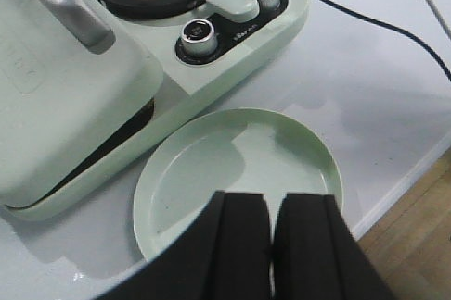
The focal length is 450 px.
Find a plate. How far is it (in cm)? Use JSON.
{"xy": [244, 150], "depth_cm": 43.8}
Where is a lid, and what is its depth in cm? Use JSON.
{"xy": [61, 83], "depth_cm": 35.5}
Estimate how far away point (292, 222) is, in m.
0.10
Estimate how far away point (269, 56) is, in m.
0.47
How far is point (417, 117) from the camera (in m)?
0.46
